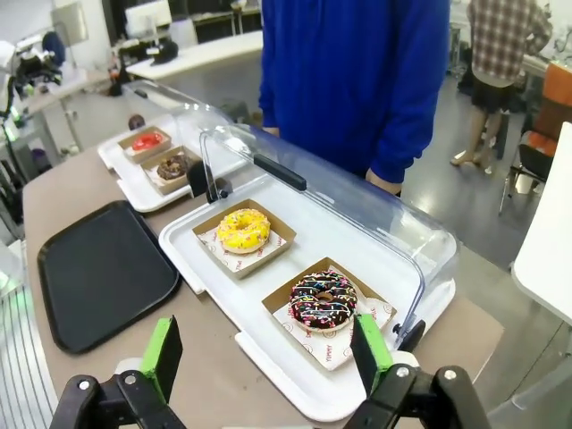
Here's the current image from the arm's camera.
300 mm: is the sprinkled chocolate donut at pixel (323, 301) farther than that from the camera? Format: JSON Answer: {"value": true}
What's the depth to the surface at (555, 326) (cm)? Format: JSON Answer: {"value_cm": 111.5}
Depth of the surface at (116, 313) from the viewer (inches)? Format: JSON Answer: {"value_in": 18.6}
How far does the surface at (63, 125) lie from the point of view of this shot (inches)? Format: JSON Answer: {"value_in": 126.9}
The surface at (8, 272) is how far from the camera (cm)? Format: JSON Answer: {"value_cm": 68.0}
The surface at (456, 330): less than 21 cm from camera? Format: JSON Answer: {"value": false}
